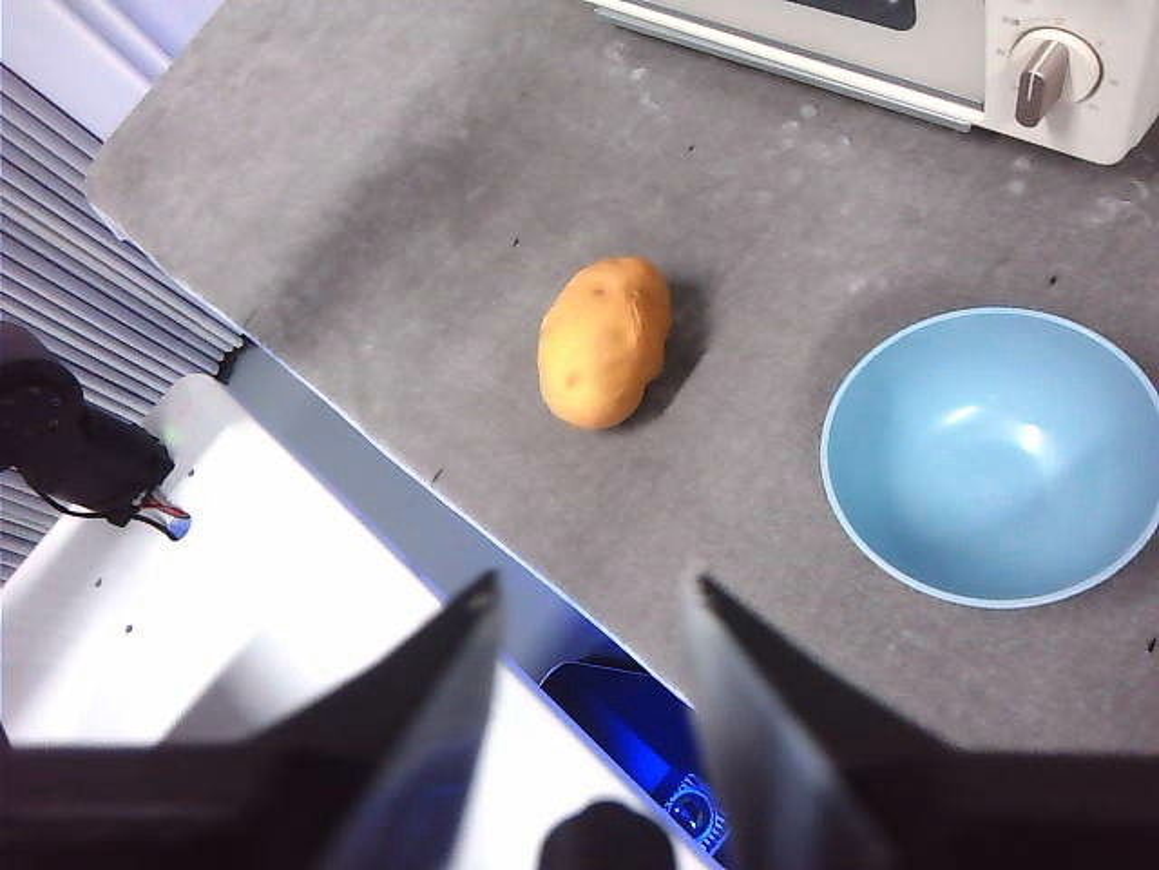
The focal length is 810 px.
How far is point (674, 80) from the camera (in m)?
0.518
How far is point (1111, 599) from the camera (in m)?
0.328
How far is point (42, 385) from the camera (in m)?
0.455
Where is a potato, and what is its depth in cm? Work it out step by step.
Position in the image: (605, 341)
Endpoints: (584, 426), (620, 256)
Apparent size = √((620 - 584)² + (426 - 256)²) = 174 px
Real size ≈ 8.9 cm
Distance from the camera = focal length · real size / apparent size = 810 · 8.9 / 174 = 41.4 cm
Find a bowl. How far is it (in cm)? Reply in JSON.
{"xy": [991, 454], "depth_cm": 36.1}
